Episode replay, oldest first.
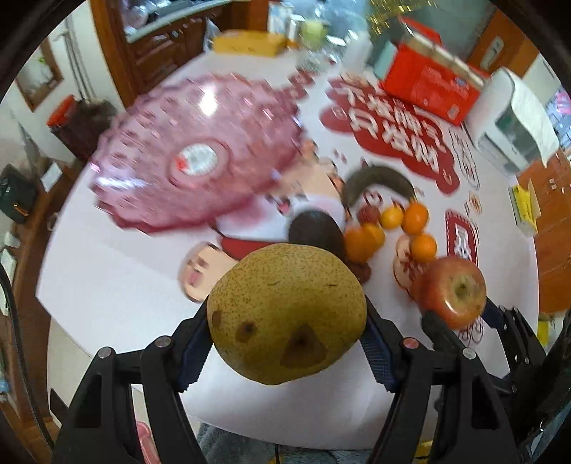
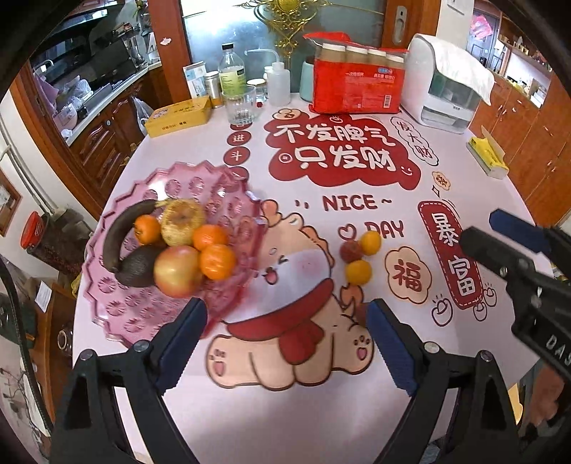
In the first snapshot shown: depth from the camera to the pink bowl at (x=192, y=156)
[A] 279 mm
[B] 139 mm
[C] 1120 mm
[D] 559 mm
A
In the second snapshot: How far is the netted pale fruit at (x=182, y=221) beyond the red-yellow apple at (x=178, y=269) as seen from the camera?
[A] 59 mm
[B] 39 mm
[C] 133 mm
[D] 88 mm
B
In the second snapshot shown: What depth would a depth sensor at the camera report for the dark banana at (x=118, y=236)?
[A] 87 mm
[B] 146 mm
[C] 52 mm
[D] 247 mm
D
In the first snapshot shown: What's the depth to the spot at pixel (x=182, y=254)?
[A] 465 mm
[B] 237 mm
B
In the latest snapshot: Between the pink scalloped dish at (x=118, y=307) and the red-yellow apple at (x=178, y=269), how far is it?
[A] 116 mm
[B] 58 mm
A
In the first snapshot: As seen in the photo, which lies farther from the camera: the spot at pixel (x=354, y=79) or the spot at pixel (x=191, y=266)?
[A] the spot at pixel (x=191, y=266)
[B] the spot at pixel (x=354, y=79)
B
